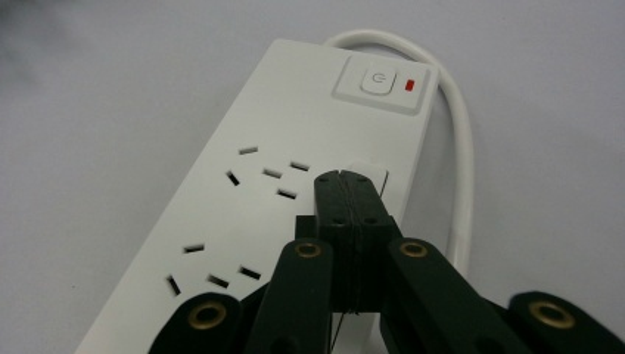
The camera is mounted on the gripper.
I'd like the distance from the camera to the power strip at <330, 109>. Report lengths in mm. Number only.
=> 139
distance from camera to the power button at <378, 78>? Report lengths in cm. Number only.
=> 14.2
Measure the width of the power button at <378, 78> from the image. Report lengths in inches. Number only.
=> 0.5
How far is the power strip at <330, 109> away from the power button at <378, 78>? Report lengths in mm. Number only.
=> 26
